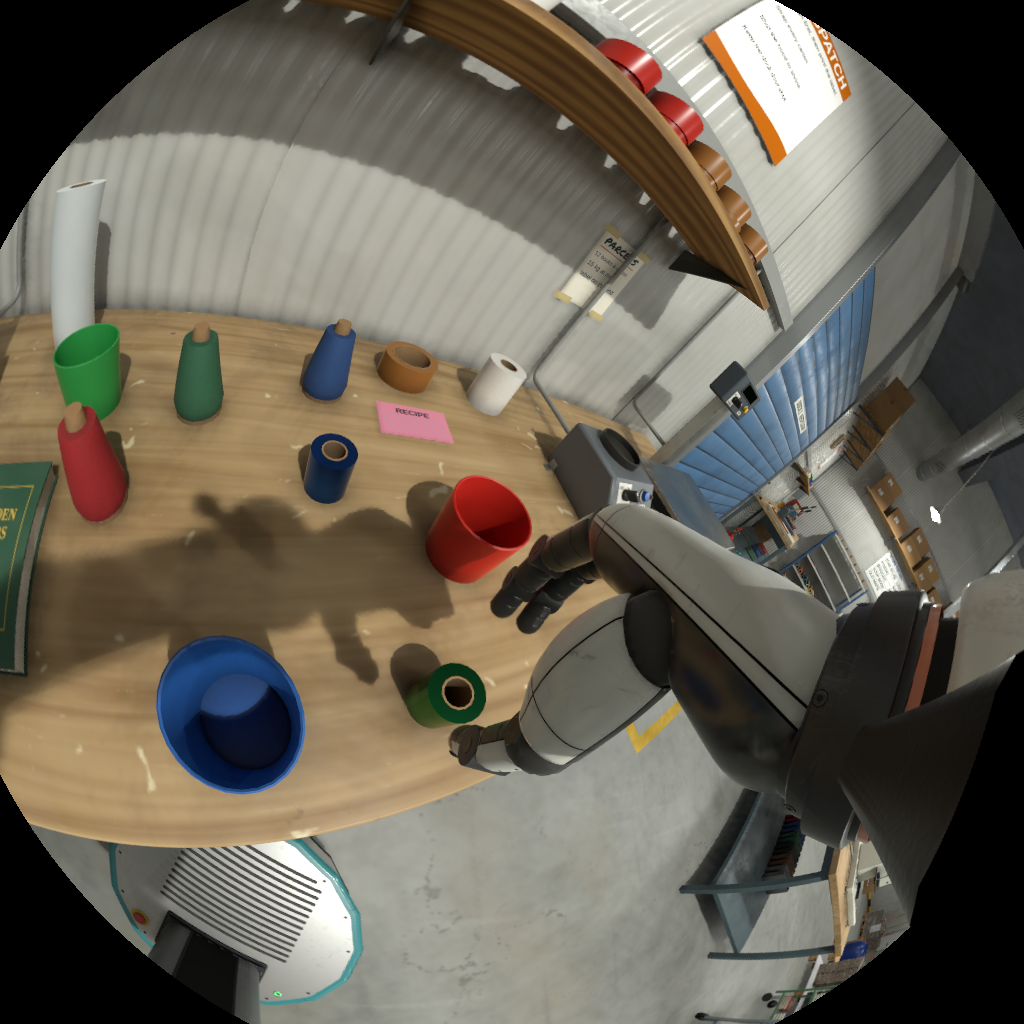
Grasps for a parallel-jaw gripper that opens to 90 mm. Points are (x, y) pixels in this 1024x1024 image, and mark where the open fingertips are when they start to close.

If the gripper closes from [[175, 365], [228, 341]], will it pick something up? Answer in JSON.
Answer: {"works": true}

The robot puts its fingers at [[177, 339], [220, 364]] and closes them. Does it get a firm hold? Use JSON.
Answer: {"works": true}

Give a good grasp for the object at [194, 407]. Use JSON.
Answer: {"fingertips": [[172, 356], [227, 351]]}

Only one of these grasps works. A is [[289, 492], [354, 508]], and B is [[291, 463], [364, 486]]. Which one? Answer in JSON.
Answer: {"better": "B", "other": "misses"}

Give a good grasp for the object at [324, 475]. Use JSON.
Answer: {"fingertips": [[299, 461], [359, 478]]}

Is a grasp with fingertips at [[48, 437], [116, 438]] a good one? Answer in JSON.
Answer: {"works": true}

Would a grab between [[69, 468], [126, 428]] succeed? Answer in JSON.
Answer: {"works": false, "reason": "slips"}

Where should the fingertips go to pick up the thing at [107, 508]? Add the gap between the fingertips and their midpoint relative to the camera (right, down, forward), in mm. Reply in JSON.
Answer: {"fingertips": [[47, 462], [115, 421]], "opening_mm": 81, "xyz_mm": [-364, -60, 119]}

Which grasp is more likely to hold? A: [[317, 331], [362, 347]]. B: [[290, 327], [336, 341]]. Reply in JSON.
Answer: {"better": "A", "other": "finger_hits_object"}

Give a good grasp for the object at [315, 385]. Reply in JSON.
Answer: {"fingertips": [[315, 335], [361, 350]]}

